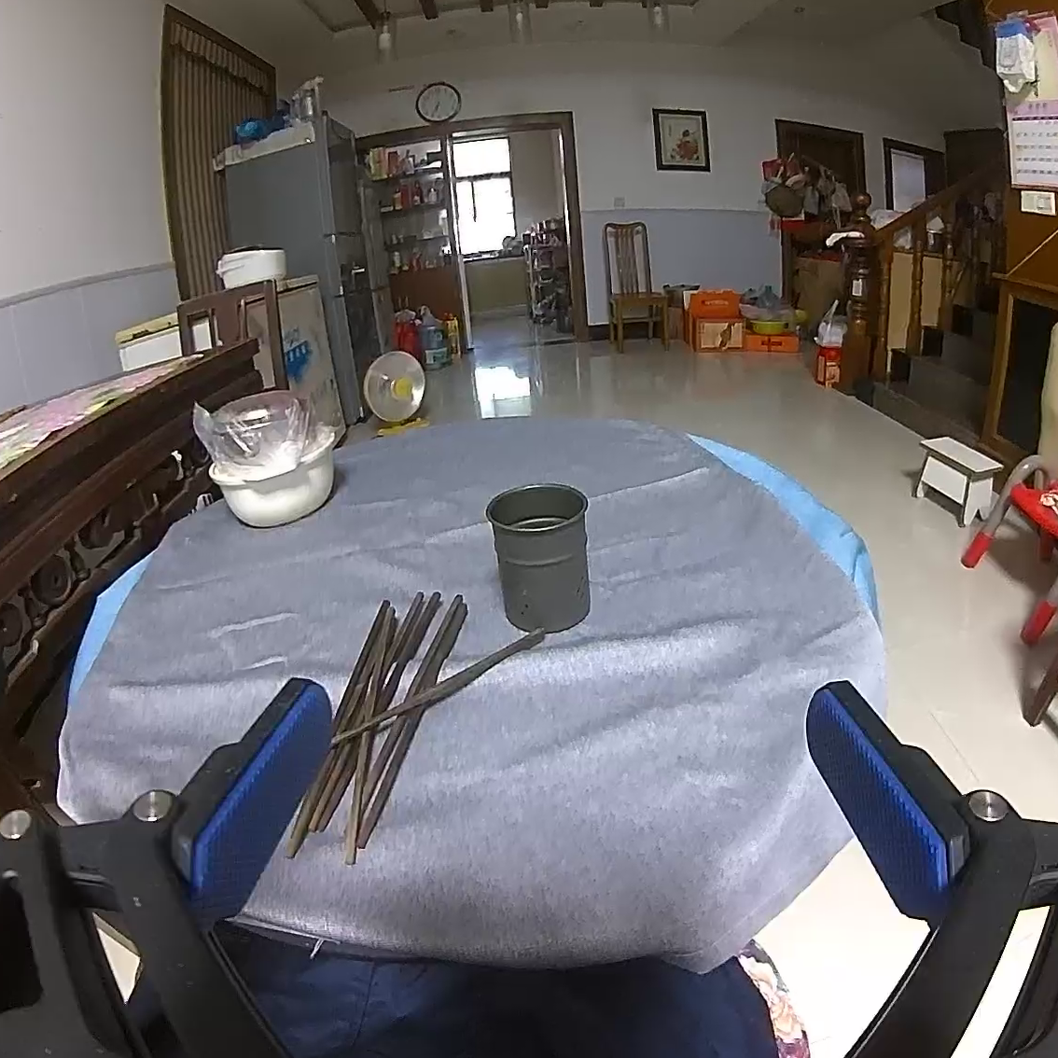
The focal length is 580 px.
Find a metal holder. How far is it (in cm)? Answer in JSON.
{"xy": [539, 557], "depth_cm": 42.9}
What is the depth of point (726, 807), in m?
0.294
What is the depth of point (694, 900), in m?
0.247
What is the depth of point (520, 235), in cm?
447.3
